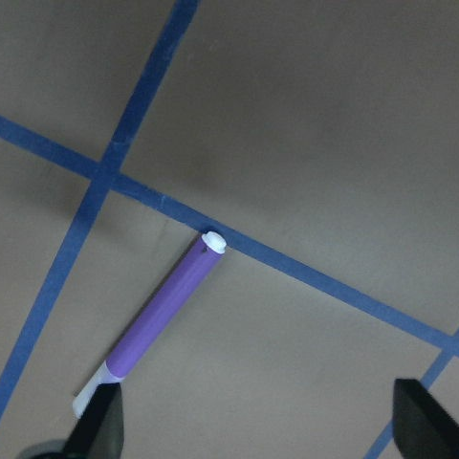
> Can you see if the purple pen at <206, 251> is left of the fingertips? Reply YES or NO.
YES
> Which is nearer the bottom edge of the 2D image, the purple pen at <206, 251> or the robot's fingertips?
the robot's fingertips
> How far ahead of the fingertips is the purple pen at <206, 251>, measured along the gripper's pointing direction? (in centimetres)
7.6
